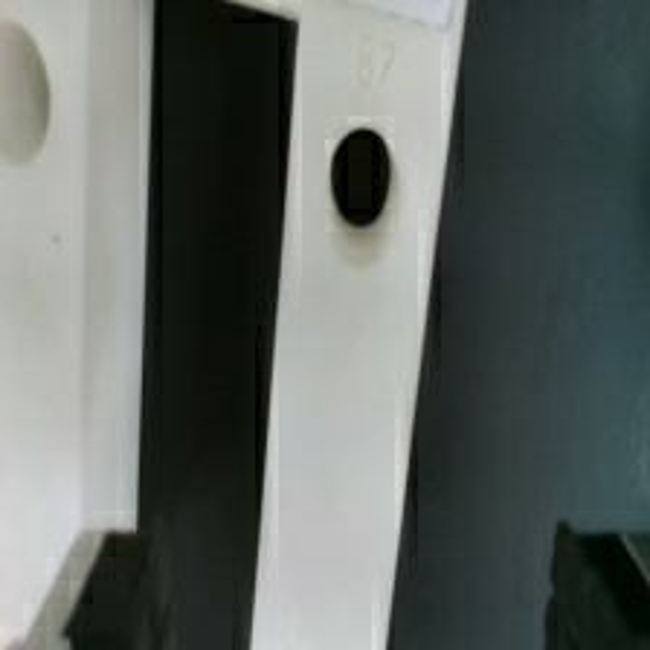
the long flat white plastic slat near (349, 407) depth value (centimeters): 9.8
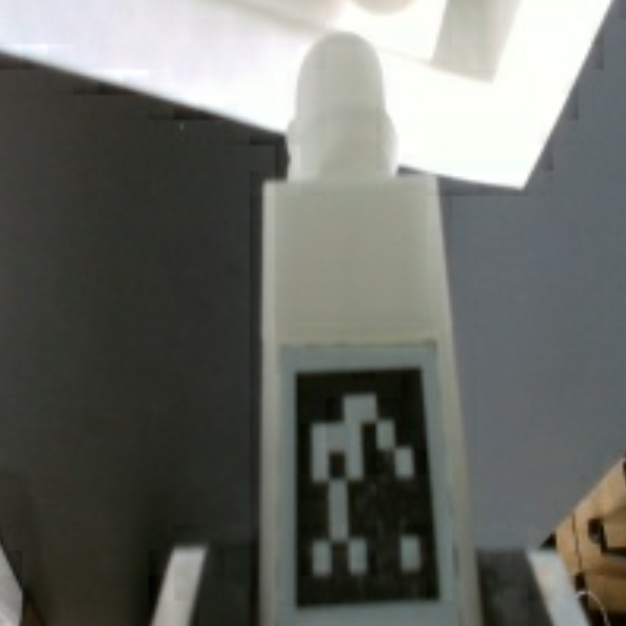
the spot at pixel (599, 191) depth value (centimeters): 18.7
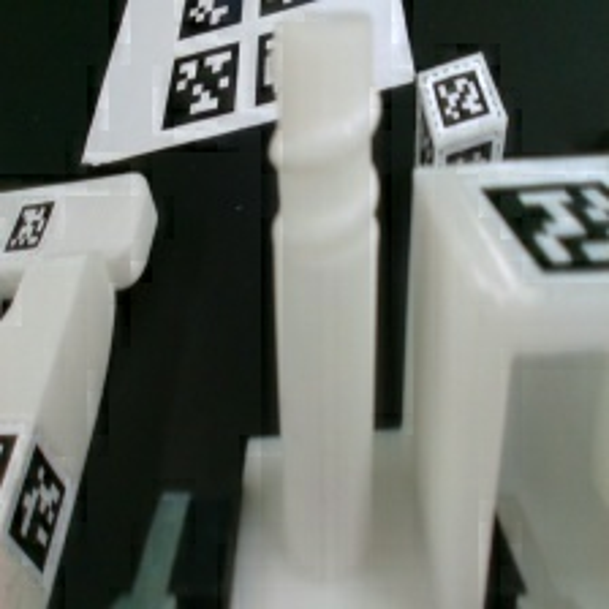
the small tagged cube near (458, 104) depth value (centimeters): 18.4
